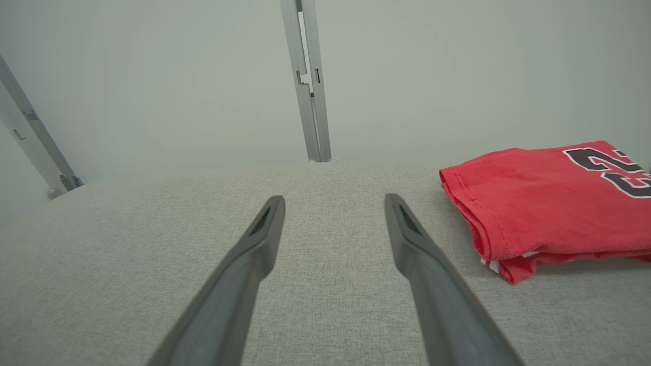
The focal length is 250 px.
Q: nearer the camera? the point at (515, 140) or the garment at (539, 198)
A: The garment at (539, 198) is in front.
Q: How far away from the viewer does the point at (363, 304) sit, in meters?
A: 0.213 m.
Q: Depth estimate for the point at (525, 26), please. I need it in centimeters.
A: Close to 55.9 cm.
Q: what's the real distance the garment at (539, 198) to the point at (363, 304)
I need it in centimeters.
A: Roughly 18.4 cm in a straight line.
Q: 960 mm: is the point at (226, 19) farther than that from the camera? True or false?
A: False
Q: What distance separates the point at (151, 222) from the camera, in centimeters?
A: Somewhere near 35.1 cm.
